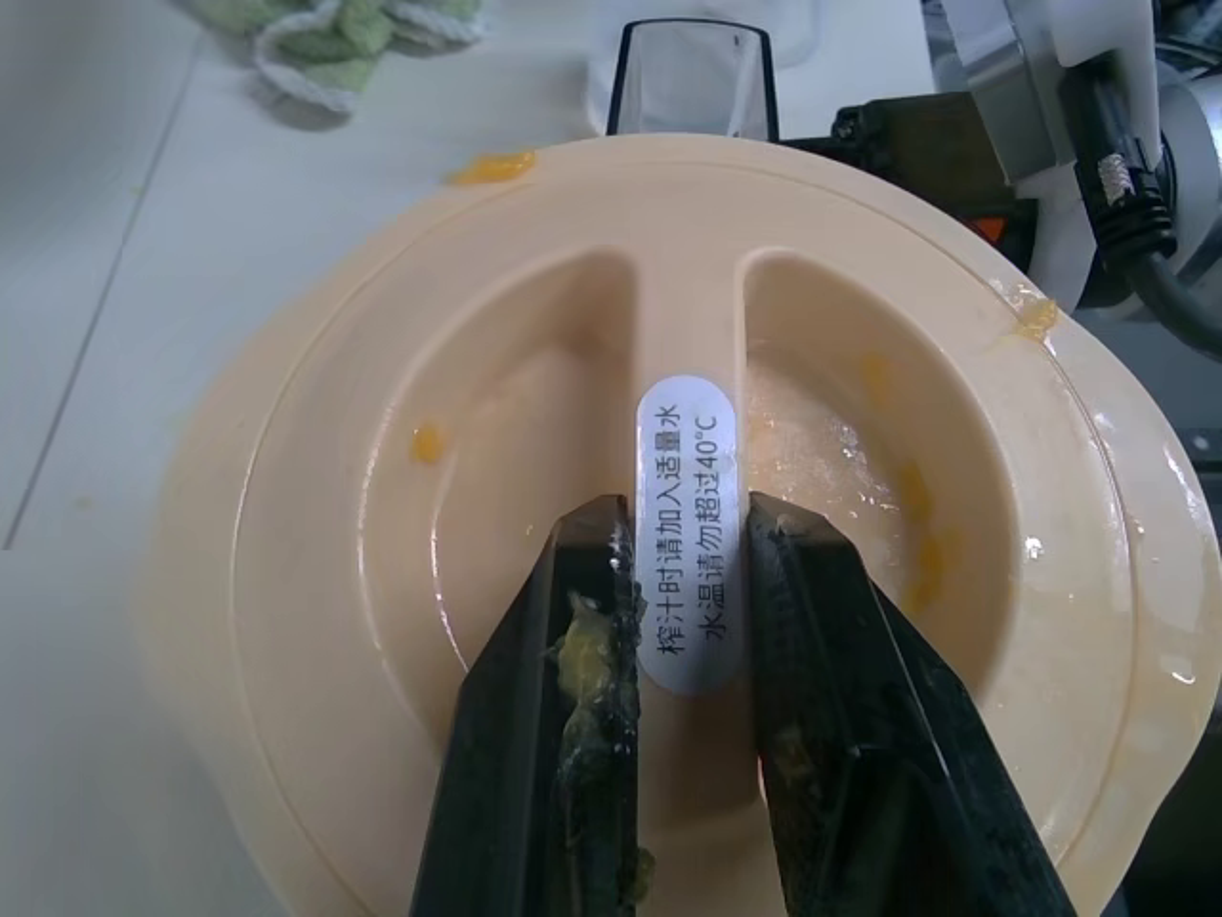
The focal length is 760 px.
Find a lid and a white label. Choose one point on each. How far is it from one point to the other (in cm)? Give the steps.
Lid: pixel (375, 472), depth ≈ 10.5 cm
White label: pixel (690, 572), depth ≈ 9.0 cm
Gap in the image plane ≈ 4.4 cm
Depth gap = 10.5 − 9.0 = 1.5 cm
Total distance = √(gap in the image plane² + depth gap²) = √(4.4² + 1.5²) = 4.6 cm
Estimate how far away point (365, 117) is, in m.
0.368
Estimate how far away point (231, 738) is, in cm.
9.1
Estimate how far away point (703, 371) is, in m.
0.104
